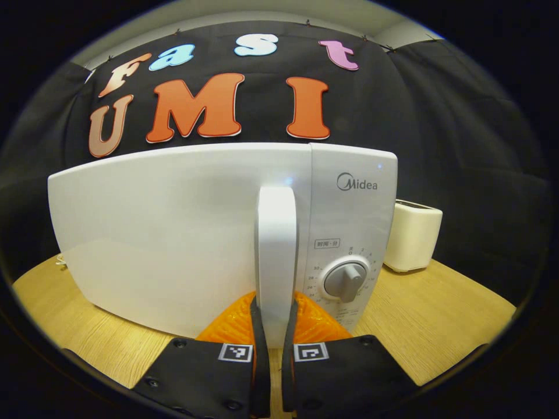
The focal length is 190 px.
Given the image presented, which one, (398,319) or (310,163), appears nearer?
(310,163)

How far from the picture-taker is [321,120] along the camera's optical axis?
0.579 meters

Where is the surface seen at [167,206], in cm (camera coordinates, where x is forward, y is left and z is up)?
(11.4, 7.9, 0.2)

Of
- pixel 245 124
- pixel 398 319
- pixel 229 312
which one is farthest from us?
pixel 245 124

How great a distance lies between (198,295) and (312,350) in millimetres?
110

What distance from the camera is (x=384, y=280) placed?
0.327 metres

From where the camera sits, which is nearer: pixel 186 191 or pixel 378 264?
pixel 186 191

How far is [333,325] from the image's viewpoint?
0.088 meters

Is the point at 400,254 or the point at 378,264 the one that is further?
the point at 400,254

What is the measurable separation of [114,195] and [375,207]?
20.8 cm

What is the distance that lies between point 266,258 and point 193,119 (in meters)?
0.675

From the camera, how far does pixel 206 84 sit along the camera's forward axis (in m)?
0.520

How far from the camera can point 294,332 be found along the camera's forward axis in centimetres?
8.2

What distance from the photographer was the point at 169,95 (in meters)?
0.508

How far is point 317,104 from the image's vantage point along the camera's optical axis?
0.565 m

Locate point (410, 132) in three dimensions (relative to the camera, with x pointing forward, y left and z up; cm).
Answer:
(57.2, -55.2, 36.1)

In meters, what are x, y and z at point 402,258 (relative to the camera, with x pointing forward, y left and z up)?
(0.330, -0.269, -0.117)

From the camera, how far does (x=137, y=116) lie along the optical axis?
50.6cm

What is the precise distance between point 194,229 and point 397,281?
0.404 metres

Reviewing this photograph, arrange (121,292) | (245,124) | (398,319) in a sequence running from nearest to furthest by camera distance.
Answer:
(121,292)
(398,319)
(245,124)

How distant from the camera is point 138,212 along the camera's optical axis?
11.3 cm

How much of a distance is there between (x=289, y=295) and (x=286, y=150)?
0.338 feet

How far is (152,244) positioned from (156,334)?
0.614ft
